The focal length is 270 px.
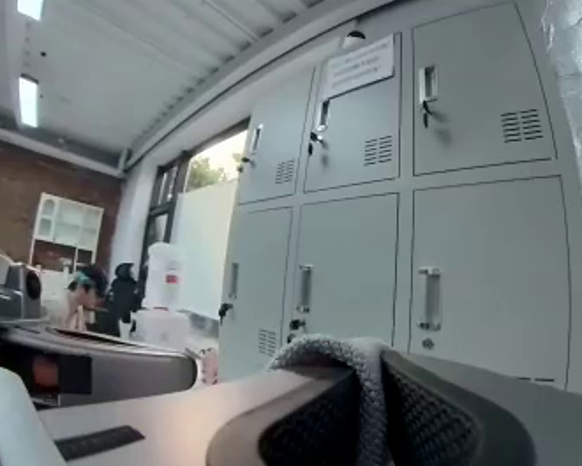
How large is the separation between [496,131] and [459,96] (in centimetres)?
11.9

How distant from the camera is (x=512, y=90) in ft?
1.118

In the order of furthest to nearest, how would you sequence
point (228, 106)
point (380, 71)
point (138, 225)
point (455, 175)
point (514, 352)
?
1. point (138, 225)
2. point (228, 106)
3. point (380, 71)
4. point (455, 175)
5. point (514, 352)

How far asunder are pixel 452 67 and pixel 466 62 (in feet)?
0.109

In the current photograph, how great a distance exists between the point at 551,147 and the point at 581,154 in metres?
0.112

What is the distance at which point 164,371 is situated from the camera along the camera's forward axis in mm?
138

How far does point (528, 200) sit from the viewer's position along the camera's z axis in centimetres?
30.5

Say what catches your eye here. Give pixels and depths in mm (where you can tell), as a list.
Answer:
- cloth [369, 454]
- lockers [424, 221]: 433 mm

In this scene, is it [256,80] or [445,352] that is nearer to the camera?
[445,352]

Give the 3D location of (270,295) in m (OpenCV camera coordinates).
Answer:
(-0.054, 0.156, 0.689)

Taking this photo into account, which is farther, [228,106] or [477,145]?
[228,106]

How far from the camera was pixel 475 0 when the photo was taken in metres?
0.832

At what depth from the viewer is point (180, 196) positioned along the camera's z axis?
3274 mm

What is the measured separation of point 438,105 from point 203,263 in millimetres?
2399

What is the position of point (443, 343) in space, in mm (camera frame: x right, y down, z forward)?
(236, 187, 369)

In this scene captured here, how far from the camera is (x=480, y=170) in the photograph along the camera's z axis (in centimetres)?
37.1

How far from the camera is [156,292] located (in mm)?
1912

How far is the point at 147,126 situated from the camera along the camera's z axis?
3.559m
